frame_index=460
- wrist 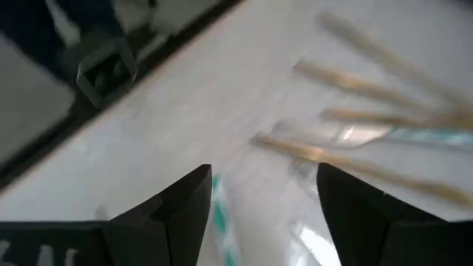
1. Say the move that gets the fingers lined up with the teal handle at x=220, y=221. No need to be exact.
Left by 3 cm and down by 8 cm
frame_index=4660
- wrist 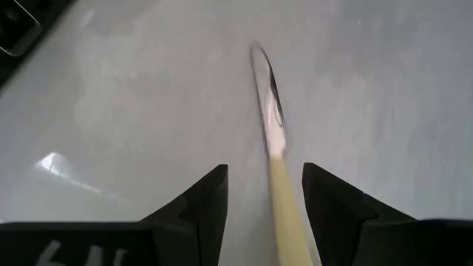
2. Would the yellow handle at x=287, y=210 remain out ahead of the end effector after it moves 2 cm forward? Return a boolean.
True
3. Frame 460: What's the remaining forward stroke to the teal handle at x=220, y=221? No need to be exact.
Around 7 cm
